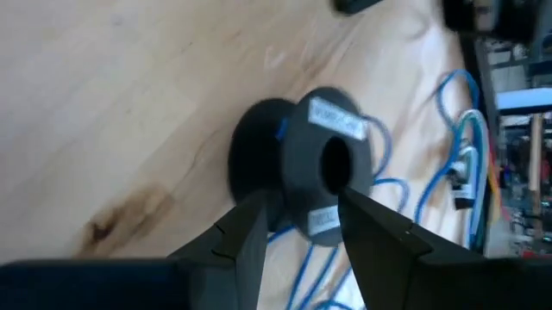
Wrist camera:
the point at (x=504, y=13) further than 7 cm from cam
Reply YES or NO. YES.
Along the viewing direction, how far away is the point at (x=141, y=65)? Approximately 9 cm.
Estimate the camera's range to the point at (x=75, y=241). Approximately 8 cm.
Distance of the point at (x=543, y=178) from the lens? Approximately 251 cm.
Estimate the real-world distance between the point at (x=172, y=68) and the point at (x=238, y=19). Approximately 4 cm.
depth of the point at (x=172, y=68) Approximately 10 cm.
